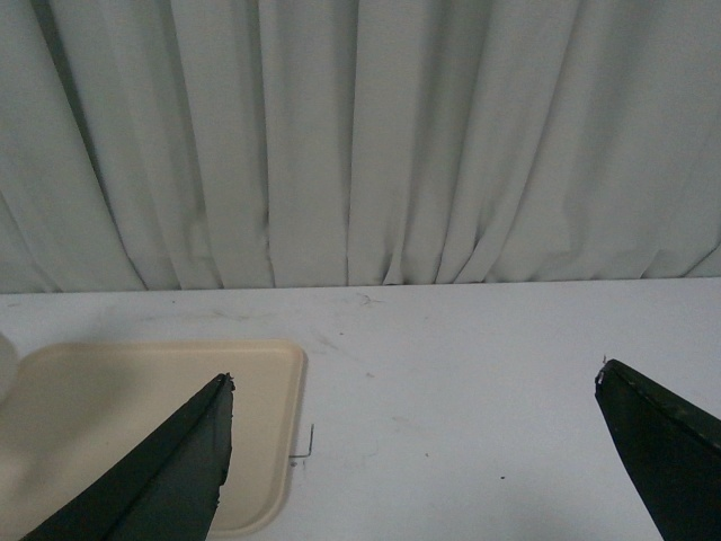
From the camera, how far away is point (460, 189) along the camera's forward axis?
519 mm

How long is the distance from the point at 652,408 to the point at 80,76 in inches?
21.74

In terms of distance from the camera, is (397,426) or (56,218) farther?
(56,218)

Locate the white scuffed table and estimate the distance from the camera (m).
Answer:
[473,384], 0.462 m

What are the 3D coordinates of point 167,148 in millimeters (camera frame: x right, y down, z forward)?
(-210, -138, 482)

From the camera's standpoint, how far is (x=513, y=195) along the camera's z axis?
52.2 centimetres

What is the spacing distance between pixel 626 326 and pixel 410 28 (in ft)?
1.386

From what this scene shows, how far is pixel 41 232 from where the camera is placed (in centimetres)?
54.0

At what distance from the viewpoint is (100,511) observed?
0.062m

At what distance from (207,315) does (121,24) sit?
0.324 m

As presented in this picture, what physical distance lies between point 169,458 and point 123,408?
16.65 inches

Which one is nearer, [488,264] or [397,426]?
[397,426]

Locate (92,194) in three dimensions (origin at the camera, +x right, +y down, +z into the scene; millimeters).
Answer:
(-312, -95, 517)

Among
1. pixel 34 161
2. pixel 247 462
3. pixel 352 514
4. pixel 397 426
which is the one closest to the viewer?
pixel 352 514

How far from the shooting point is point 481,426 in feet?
1.359

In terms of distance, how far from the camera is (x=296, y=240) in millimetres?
565

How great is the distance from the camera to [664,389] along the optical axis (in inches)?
3.33

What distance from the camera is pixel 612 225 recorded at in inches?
22.22
